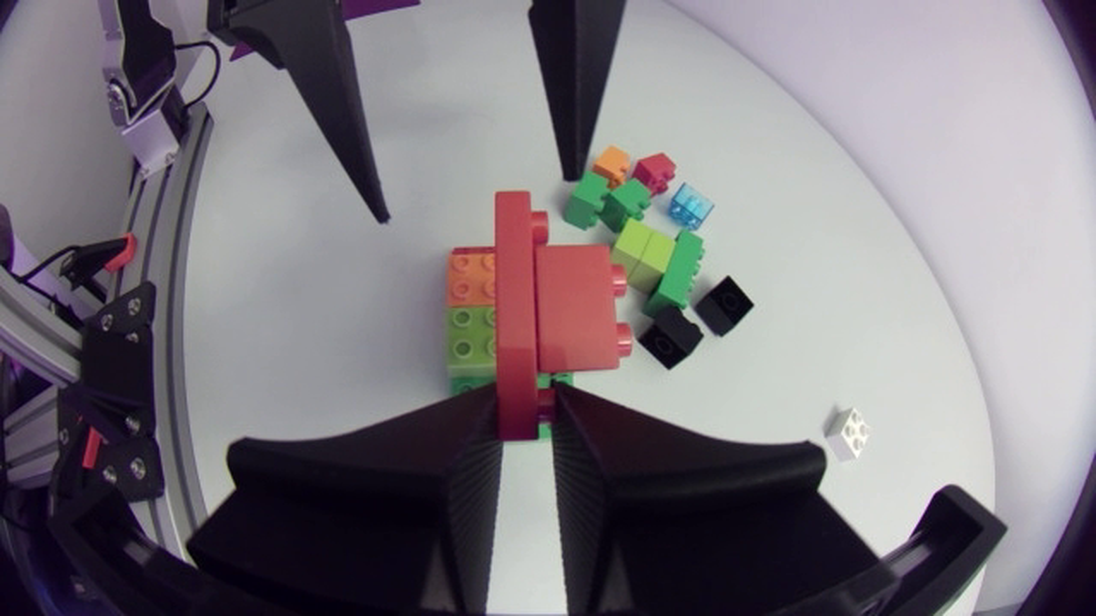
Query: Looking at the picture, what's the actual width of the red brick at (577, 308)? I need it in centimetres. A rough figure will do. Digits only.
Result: 2
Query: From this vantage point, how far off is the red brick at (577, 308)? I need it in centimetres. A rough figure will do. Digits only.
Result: 12
